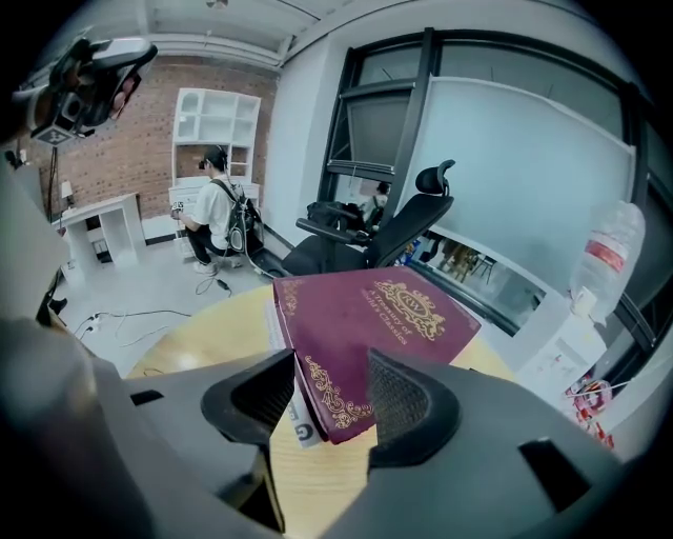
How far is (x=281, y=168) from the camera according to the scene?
1785mm

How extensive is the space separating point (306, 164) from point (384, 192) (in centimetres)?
86.8

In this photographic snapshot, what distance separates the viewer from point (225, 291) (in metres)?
1.18

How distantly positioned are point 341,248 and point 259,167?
2.00 metres

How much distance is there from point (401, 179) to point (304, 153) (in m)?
1.03

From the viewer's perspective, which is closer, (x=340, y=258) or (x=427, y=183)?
(x=427, y=183)

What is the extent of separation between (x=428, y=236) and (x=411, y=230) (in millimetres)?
762

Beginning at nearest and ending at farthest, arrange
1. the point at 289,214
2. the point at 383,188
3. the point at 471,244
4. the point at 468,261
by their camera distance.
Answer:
the point at 471,244
the point at 468,261
the point at 383,188
the point at 289,214

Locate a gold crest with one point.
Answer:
(411, 310)

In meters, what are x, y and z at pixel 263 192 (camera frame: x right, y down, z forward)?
(-1.088, -1.215, 2.243)

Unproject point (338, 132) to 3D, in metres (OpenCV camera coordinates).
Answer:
(0.063, -1.505, 1.420)

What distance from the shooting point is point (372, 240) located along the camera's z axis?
3.601 ft

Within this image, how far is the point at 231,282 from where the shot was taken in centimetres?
127.3

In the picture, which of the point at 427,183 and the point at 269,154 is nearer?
the point at 427,183

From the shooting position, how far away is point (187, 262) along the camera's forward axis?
133.3 cm

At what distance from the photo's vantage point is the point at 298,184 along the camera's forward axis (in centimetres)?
162.5

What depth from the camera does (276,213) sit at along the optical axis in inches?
82.72

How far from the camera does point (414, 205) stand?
0.81 meters
